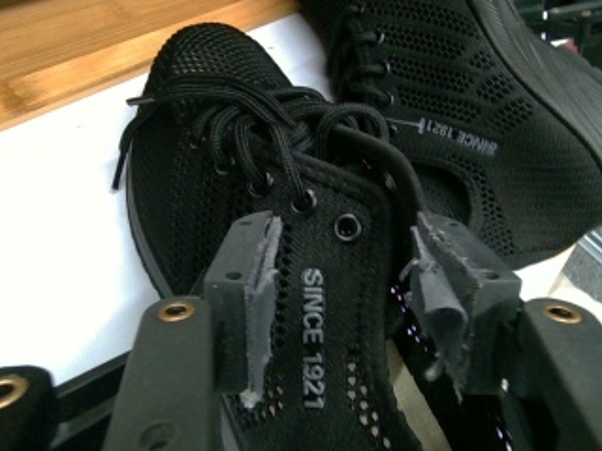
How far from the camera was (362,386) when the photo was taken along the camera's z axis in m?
0.118

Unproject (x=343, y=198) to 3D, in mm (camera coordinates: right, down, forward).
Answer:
(14, -9, 131)

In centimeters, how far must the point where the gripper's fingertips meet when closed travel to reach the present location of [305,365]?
3.8

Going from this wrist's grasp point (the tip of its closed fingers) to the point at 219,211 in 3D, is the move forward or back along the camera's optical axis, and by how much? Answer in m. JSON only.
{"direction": "forward", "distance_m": 0.036}

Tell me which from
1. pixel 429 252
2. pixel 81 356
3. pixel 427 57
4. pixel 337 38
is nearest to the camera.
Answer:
pixel 429 252

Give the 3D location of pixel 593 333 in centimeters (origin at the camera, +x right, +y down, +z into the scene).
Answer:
(4.7, 1.8, 6.4)

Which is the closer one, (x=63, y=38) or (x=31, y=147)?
(x=31, y=147)

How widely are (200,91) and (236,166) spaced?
0.106ft

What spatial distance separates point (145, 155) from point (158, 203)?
0.076 ft

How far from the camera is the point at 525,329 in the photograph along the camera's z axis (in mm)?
69

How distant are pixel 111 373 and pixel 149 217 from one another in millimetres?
108

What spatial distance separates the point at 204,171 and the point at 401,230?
0.079 metres

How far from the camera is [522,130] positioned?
21.2cm

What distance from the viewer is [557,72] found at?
211mm

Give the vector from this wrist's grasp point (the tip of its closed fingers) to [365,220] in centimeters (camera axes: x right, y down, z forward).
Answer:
(0.7, -0.8, 0.9)

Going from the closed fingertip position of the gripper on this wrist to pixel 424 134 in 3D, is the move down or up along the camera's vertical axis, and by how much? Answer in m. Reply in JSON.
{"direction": "up", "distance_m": 0.059}

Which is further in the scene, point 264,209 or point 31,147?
point 31,147

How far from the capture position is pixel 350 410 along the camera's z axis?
0.118 m

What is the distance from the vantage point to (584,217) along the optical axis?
211mm

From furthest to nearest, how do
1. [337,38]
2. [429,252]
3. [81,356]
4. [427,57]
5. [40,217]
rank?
[337,38], [427,57], [40,217], [81,356], [429,252]

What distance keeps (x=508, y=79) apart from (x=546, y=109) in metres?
0.025

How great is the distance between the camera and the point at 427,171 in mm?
249

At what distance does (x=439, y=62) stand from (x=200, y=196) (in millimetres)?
153

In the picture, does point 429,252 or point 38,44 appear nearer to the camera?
point 429,252

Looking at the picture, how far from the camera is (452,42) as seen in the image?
21.7 centimetres

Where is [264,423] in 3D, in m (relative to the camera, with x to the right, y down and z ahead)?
(-0.010, 0.055, 0.112)

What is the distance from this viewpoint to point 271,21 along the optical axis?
30.8cm
